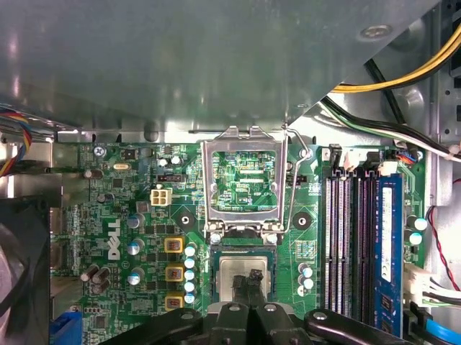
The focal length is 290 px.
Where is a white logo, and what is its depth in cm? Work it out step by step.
Position in the image: (114, 242)
Endpoints: (113, 223), (113, 259)
Span in pixels = 259 - 223 = 36 px
Real span: about 2.4 cm
Depth = focal length * real span / span in pixels = 290 * 2.4 / 36 = 19.3 cm
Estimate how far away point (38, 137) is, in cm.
18.1
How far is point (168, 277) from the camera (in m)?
0.176
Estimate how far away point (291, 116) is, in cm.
13.9
